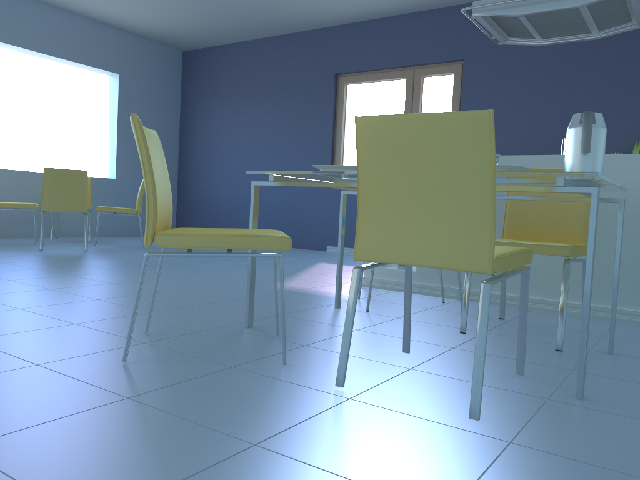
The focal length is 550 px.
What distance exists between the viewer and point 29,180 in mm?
5905

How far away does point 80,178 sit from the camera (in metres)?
4.77

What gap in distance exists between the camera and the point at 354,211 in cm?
602

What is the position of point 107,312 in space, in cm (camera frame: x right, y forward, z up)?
(-86, 224, -29)

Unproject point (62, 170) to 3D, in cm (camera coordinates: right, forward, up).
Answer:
(-218, 468, 59)

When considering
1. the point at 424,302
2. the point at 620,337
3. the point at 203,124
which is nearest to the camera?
the point at 620,337

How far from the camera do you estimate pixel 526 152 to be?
5001 millimetres

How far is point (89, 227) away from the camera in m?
5.80

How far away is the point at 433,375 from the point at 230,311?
3.56 feet

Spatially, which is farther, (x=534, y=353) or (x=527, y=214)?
(x=527, y=214)

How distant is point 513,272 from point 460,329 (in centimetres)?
79

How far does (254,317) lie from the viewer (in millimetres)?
2312

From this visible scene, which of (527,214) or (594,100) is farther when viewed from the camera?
(594,100)

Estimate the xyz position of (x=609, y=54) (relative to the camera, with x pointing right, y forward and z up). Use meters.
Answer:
(2.41, 4.61, 1.54)

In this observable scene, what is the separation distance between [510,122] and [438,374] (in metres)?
4.01

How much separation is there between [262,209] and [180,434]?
18.7 feet

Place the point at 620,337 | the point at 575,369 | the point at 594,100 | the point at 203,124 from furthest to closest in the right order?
the point at 203,124 > the point at 594,100 > the point at 620,337 > the point at 575,369

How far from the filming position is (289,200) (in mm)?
6516

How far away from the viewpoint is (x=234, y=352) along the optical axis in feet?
5.69

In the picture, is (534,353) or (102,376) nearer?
(102,376)

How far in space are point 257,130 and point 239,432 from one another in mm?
5934

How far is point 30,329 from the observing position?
1.90m

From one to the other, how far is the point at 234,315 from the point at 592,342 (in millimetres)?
1432
